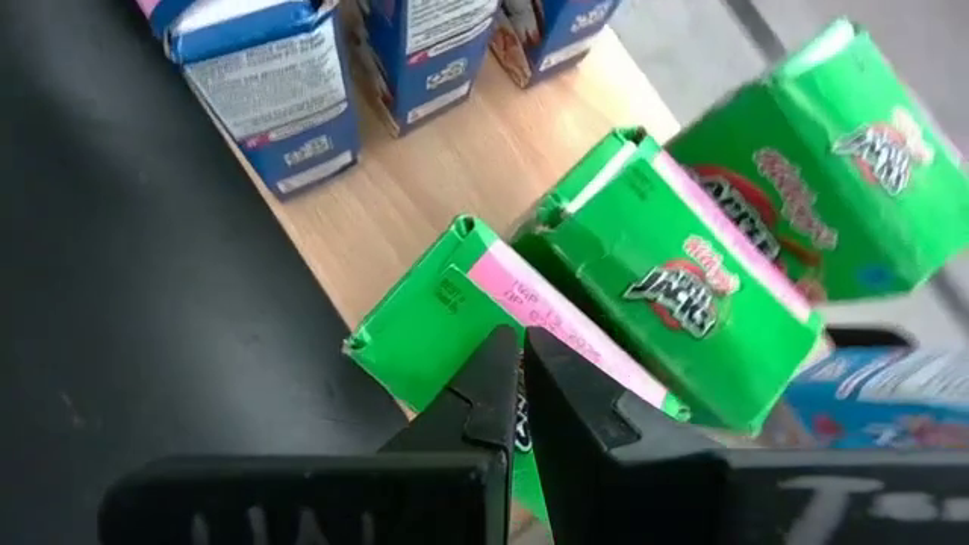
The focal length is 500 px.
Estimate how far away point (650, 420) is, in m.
0.066
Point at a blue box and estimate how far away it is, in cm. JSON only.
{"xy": [258, 47], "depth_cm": 11.4}
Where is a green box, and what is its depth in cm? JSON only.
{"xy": [822, 158], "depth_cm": 13.4}
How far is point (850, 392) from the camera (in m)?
0.178
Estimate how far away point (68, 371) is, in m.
0.236
